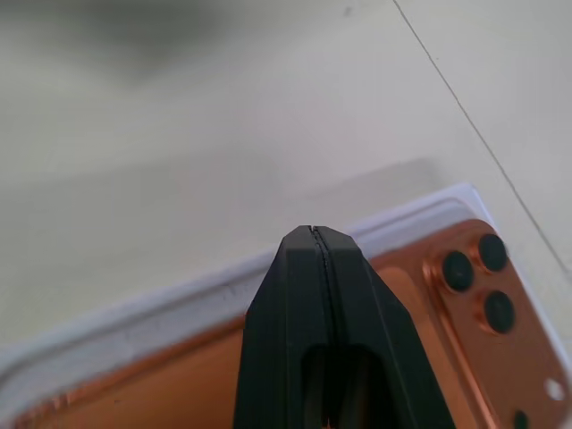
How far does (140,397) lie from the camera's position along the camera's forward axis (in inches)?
3.15

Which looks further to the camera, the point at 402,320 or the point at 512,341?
the point at 512,341

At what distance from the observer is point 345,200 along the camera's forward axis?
0.504ft

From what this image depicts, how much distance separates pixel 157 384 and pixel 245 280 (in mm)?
39

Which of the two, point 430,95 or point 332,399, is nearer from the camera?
point 332,399

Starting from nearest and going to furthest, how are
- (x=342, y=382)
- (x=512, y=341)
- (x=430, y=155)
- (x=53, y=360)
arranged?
1. (x=342, y=382)
2. (x=53, y=360)
3. (x=512, y=341)
4. (x=430, y=155)

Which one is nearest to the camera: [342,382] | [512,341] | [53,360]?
[342,382]

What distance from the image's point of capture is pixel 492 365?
11.7cm

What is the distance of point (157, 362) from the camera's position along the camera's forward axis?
86mm

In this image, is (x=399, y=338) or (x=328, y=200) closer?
(x=399, y=338)

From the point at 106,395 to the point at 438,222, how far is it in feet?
0.43

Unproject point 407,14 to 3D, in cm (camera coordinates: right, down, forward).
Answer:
(7.8, -12.3, 21.4)

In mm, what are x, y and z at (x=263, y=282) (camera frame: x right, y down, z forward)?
(-4, 14, 74)

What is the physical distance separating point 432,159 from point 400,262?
86 mm

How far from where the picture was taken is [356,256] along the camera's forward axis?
2.99 inches

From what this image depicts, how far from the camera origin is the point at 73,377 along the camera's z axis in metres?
0.08

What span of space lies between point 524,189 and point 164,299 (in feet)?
0.68

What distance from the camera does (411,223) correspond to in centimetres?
14.2

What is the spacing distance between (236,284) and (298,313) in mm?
50

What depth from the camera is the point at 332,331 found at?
0.199 feet

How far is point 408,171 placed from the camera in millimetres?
173

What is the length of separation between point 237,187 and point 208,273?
38mm

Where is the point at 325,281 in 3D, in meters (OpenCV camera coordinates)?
(0.009, 0.013, 0.071)
